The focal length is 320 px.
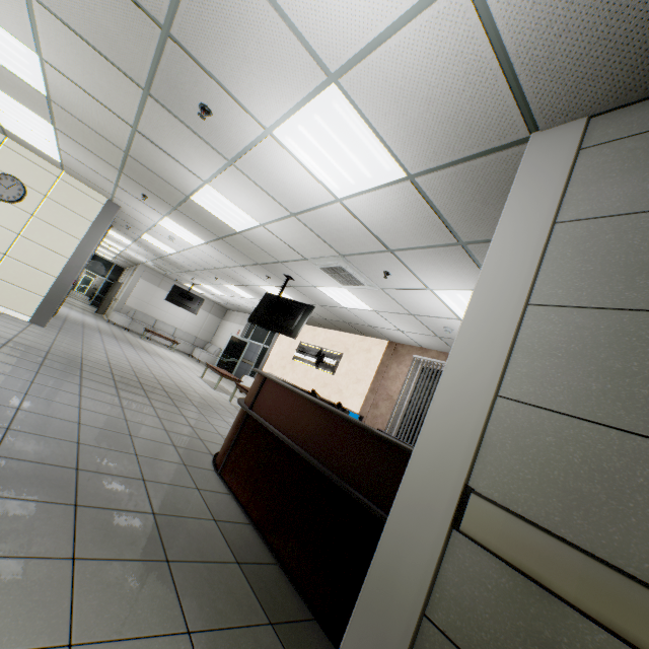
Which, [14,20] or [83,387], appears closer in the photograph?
[14,20]

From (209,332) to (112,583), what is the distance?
59.4ft

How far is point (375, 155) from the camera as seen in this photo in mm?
2785

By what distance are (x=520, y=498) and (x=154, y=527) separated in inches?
88.7

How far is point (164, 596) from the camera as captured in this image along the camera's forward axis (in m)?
1.70

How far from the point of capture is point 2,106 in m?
5.29

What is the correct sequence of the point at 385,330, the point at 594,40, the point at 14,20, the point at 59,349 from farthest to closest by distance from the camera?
the point at 385,330
the point at 59,349
the point at 14,20
the point at 594,40

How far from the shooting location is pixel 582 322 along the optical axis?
1.42 metres

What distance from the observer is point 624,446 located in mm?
1151

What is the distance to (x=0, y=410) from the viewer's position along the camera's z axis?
2.82m

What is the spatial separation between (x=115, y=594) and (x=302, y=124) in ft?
11.1

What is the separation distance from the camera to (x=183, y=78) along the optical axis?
2.91 metres

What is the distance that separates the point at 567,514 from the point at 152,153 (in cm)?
563

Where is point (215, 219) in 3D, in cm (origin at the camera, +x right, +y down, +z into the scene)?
(-199, -192, 593)

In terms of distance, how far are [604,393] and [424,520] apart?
0.92 meters

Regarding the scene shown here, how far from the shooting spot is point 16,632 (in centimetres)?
124

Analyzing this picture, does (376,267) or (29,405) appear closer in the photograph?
(29,405)

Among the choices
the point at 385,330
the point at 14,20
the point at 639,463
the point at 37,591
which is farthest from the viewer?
the point at 385,330

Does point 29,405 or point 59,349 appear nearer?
point 29,405

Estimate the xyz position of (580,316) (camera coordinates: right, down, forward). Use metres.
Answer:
(1.13, -0.03, 1.43)

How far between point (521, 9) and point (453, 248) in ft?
7.23

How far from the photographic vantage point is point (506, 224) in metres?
1.89

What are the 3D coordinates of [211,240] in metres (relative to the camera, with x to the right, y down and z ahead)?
(-2.57, -1.90, 7.36)
